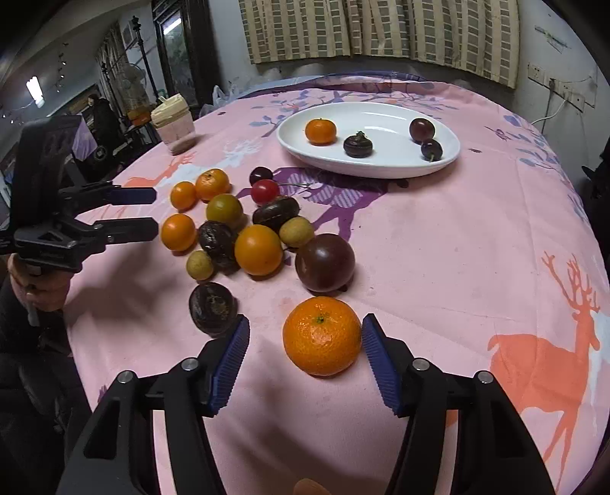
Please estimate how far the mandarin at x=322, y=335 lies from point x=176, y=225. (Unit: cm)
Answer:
About 16.9 cm.
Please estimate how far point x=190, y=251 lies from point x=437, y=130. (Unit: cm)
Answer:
About 36.6 cm.
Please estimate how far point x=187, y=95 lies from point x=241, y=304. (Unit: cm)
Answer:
About 191.8 cm.
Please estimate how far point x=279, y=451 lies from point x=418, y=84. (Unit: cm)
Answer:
About 74.2 cm.
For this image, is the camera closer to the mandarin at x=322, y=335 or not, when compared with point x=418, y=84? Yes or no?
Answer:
Yes.
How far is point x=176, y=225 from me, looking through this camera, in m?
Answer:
About 0.194 m.
